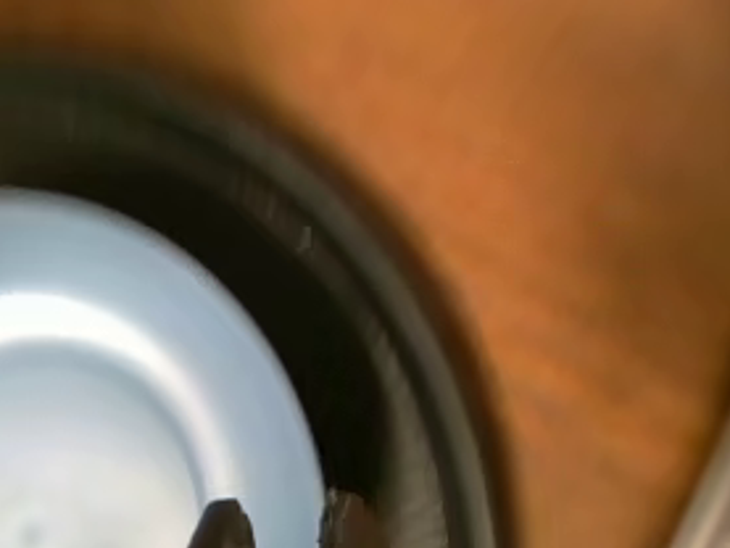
- 3D dist the surface at [117, 201] to the surface at [351, 446]: 12 cm.
- range the surface at [652, 488] to the surface at [251, 391]: 13 cm.
- the surface at [652, 488] depth: 28 cm.
